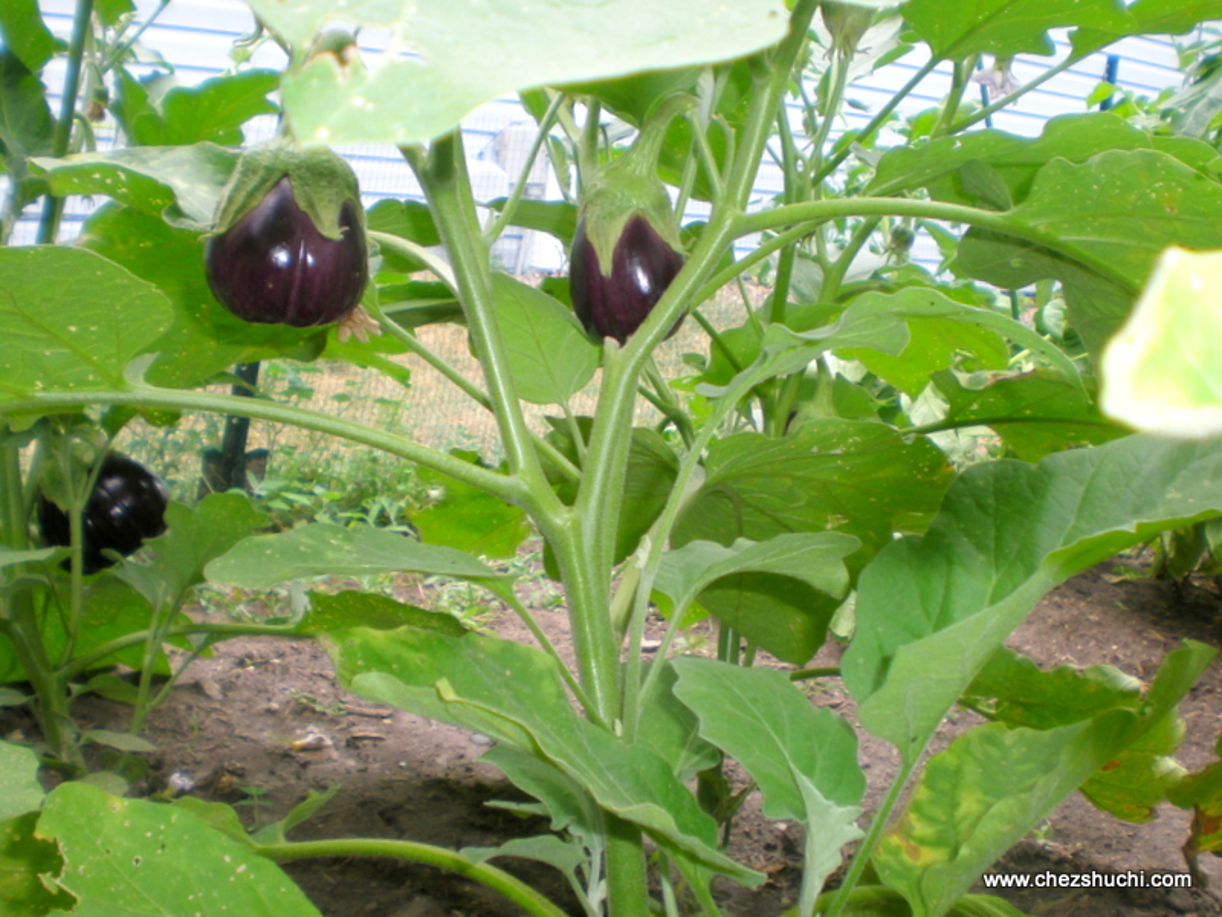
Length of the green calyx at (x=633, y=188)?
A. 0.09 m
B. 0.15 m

A. 0.09 m

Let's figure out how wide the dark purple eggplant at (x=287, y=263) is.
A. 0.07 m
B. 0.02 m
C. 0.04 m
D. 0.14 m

A. 0.07 m

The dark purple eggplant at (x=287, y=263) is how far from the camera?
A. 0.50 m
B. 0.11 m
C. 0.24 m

A. 0.50 m

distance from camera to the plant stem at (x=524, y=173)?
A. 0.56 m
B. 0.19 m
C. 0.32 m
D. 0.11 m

A. 0.56 m

